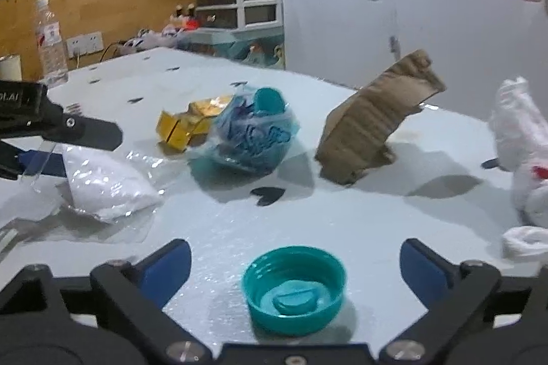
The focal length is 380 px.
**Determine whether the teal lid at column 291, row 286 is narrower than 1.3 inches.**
no

